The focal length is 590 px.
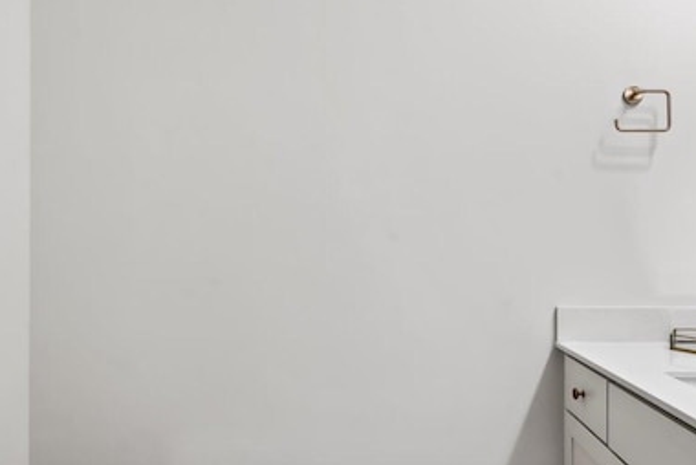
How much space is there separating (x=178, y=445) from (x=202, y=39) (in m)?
1.13

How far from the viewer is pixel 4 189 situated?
162cm

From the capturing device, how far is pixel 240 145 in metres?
1.68

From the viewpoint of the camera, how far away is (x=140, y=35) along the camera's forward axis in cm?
171

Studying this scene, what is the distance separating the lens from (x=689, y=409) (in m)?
0.89

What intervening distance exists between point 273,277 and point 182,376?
0.37 metres

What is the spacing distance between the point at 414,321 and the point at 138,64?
1.04 meters

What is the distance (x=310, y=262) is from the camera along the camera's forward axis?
65.3 inches

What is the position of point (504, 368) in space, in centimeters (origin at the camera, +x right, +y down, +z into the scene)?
(44, 38, 161)

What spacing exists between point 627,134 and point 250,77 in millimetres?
1066

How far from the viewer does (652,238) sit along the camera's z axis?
1.60 metres

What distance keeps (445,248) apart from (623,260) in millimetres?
505

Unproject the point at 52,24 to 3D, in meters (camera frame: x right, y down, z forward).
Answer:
(-0.80, -0.57, 1.73)

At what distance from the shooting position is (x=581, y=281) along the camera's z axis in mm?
1608

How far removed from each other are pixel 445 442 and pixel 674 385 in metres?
0.71

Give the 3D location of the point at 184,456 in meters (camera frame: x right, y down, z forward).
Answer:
(-0.45, 0.62, 1.66)

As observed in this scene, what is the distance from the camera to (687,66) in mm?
1619

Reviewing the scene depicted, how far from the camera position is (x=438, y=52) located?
5.43ft
